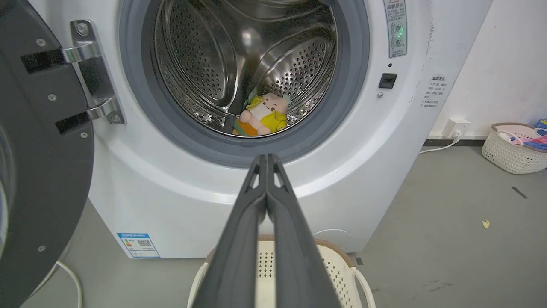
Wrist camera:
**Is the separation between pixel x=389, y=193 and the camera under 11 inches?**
no

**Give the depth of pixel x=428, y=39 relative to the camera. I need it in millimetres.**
Seen from the camera, pixel x=428, y=39 lies at a depth of 264 millimetres.

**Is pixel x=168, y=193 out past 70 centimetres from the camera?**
no

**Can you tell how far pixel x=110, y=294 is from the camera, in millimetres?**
From the lens, pixel x=110, y=294 is about 476 millimetres away.

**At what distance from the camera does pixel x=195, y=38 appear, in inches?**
Seen from the camera, pixel x=195, y=38 lies at a depth of 23.9 inches.

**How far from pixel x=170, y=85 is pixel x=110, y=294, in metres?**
As the crow flies, pixel x=110, y=294 to pixel x=170, y=85 is 0.508 metres.

